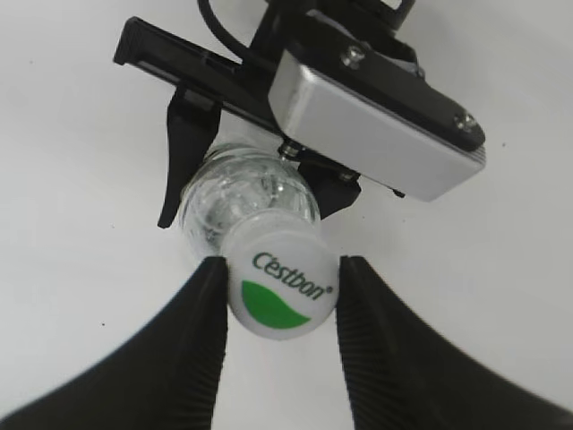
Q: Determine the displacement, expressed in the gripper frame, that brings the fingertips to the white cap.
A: 0.0cm left; 1.1cm up; 0.6cm back
